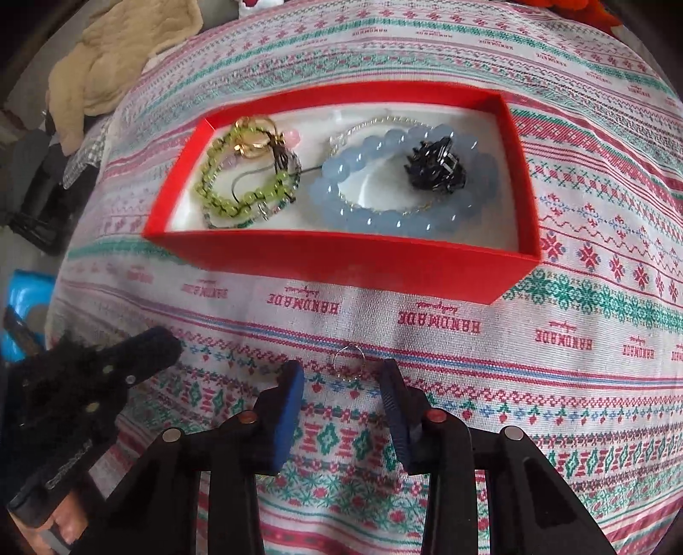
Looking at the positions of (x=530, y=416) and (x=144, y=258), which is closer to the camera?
(x=530, y=416)

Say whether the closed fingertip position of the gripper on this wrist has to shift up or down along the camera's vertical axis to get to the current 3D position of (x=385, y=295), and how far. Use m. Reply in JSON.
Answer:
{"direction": "up", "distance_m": 0.039}

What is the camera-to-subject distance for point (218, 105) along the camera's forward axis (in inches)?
7.43

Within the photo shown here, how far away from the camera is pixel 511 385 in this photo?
0.330 ft

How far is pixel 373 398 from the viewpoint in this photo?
4.65 inches

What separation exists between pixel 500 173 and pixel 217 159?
0.145 m

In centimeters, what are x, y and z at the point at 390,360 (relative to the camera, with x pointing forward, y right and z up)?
(11.5, 2.1, -2.7)

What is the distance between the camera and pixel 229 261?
0.423 feet

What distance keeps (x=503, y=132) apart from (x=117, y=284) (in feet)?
0.985

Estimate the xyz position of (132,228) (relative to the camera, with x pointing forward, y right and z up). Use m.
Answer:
(0.176, -0.189, 0.064)

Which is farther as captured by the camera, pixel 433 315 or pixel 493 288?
pixel 433 315

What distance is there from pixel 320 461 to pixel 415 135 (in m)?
0.161

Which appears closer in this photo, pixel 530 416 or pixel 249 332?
pixel 530 416

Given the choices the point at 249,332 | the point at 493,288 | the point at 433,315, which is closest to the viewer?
the point at 493,288

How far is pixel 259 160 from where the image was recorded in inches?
4.90

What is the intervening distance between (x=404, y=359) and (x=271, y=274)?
0.268 ft

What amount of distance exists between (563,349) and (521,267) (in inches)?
2.83

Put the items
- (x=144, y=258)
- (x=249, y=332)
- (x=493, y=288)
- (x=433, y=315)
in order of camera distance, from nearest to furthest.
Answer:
(x=493, y=288) → (x=433, y=315) → (x=249, y=332) → (x=144, y=258)

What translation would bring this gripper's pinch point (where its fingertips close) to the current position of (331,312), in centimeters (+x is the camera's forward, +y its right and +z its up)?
(0.4, -0.7, 3.0)

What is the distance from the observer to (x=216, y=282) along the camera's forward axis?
155 millimetres

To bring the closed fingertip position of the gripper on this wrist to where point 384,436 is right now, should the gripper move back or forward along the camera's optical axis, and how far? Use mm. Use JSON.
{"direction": "back", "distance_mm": 19}

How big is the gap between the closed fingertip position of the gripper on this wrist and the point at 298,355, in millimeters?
25

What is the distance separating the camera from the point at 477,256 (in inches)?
2.77

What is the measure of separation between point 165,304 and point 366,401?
14.6 cm

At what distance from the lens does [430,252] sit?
7.7 centimetres

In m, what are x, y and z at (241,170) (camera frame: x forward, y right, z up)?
(0.126, -0.056, 0.072)

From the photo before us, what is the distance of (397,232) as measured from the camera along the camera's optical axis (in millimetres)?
91
